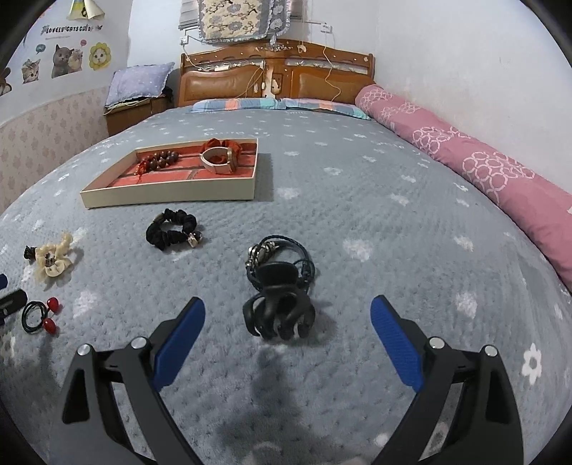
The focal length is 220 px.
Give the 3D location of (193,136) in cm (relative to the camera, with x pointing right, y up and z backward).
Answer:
(-32.1, 34.1, -65.9)

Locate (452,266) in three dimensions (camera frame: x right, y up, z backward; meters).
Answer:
(0.201, -0.038, -0.211)

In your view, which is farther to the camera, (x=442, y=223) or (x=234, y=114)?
(x=234, y=114)

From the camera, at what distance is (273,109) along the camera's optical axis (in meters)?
1.32

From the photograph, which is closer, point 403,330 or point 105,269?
point 403,330

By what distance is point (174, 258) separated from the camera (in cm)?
21.2

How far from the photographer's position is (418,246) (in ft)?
0.79

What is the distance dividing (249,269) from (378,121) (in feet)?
4.77

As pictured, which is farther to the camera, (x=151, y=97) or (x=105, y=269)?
(x=151, y=97)

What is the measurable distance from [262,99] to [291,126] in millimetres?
757

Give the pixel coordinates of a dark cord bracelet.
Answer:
[282, 252]

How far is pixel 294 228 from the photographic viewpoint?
26.3cm

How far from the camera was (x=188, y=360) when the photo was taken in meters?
0.13

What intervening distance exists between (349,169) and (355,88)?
1611mm

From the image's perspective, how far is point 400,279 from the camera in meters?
0.20

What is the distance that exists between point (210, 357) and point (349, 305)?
0.390ft

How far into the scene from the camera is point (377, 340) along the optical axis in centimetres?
14.5

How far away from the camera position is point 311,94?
157.3cm
